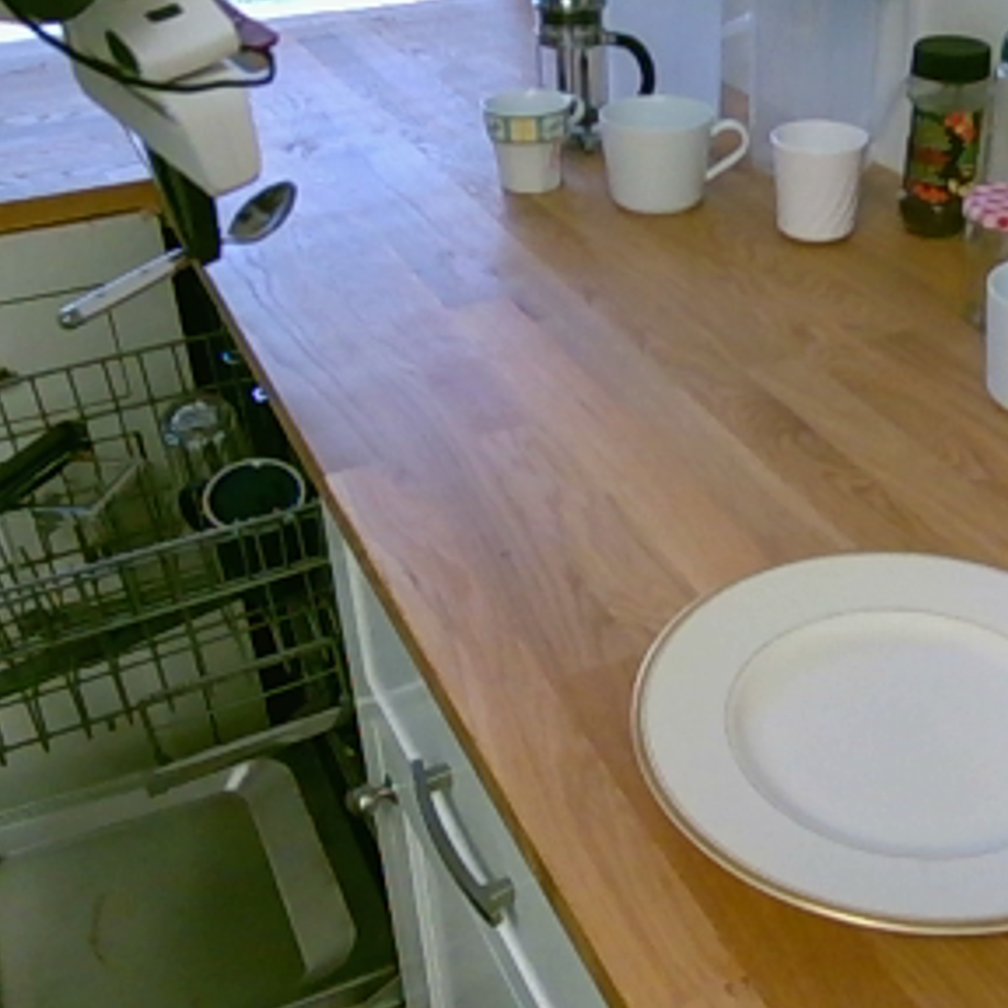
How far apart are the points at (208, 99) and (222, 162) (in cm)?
4.0
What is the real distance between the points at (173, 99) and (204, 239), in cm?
16.6
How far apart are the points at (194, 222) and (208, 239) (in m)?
0.02
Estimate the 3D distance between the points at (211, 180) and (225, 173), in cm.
1.0
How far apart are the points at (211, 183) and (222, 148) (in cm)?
2.3
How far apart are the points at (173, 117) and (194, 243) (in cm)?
16.0
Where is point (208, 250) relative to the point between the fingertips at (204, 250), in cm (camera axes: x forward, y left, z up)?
-0.9, -0.6, -0.2
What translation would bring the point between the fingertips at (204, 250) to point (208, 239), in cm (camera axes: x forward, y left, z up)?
-1.6, -0.8, 0.5
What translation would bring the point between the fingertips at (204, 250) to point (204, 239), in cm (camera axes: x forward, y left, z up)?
-1.8, -0.7, 0.4
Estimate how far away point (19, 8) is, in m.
0.72
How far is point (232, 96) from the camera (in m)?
0.84
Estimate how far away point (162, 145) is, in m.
0.88
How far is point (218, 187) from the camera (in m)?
0.85
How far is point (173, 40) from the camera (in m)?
0.81
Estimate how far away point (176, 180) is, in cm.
91.8
